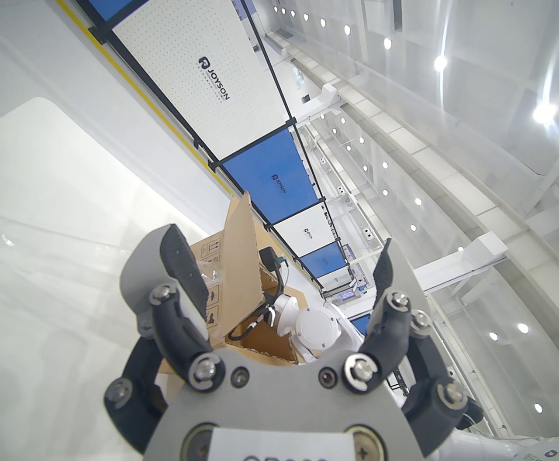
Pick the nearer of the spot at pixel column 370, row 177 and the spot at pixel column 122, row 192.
Between the spot at pixel column 370, row 177 and the spot at pixel column 122, row 192, the one that comes first in depth is the spot at pixel column 122, row 192.

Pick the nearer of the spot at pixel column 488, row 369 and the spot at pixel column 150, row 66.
Between the spot at pixel column 488, row 369 and the spot at pixel column 150, row 66, the one that comes first in depth is the spot at pixel column 150, row 66.

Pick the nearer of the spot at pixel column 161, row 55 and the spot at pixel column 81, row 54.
Between the spot at pixel column 161, row 55 and the spot at pixel column 81, row 54, the one that comes first in depth is the spot at pixel column 81, row 54.

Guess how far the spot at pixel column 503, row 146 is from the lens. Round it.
Seen from the camera, the spot at pixel column 503, row 146 lies at a depth of 3.4m.

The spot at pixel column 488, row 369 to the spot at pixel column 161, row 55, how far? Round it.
Going straight from the spot at pixel column 488, row 369 to the spot at pixel column 161, row 55 covers 8.9m.

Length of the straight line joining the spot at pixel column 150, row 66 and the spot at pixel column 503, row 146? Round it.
As the crow flies, the spot at pixel column 150, row 66 to the spot at pixel column 503, row 146 is 5.4m.

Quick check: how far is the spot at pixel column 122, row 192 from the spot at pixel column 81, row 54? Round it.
The 3D distance between the spot at pixel column 122, row 192 and the spot at pixel column 81, row 54 comes to 1.7m.

